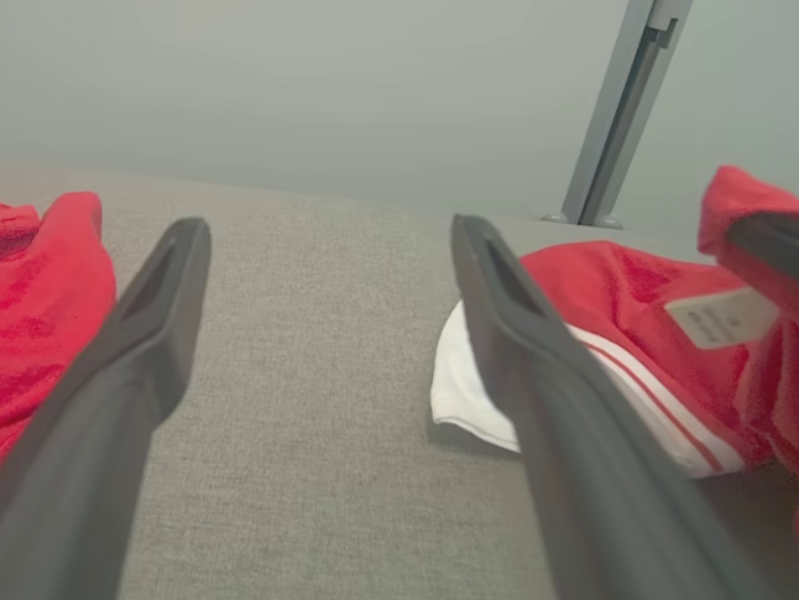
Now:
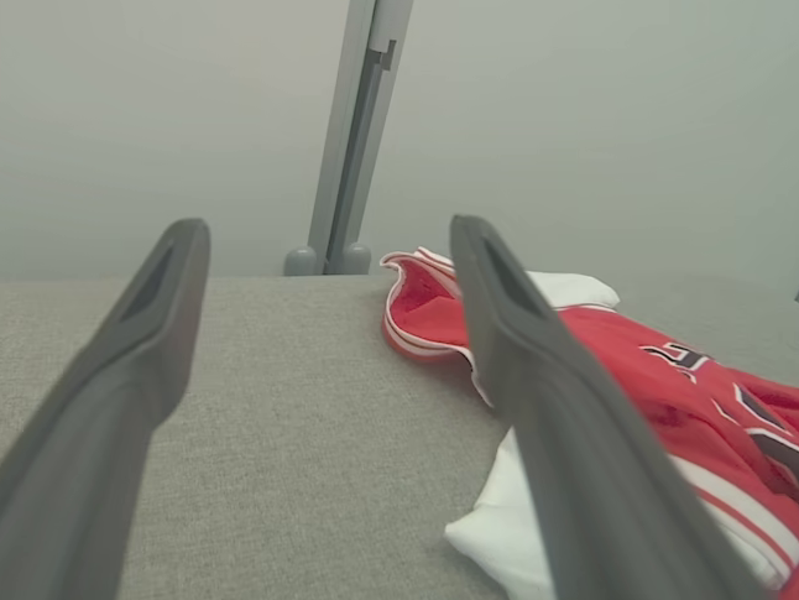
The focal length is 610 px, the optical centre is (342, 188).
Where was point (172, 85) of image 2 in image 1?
[462, 55]
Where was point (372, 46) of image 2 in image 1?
[652, 23]
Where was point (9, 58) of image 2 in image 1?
[337, 27]
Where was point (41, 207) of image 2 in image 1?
[343, 151]
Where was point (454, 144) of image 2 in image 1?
[726, 127]
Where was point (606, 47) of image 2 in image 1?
out of view
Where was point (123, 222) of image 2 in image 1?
[404, 171]
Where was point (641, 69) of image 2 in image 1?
out of view
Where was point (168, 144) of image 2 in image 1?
[451, 106]
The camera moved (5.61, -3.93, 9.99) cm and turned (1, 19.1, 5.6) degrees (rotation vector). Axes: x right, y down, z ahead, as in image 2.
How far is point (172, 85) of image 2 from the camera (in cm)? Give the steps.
Same point in image 1: (462, 55)
Lens distortion: small
With the camera's turn undone = (462, 55) rotated by (-1, -19.1, -5.6) degrees = (244, 66)
Parallax in x = 244 − 172 = 72 px
Pixels from centre = 244 − 342 = -98 px
Depth = (focal length × move right − pixels from centre × move ahead) ÷ parallax = (610 × 5.61 − (-98) × 9.99) ÷ 72 = (3422.1 − (-979.02)) ÷ 72 = 4401.12 ÷ 72 = 61.1 cm
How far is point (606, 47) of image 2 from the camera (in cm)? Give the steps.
Same point in image 1: out of view, so can't triangulate
Depth by eye ≈ 76.6 cm
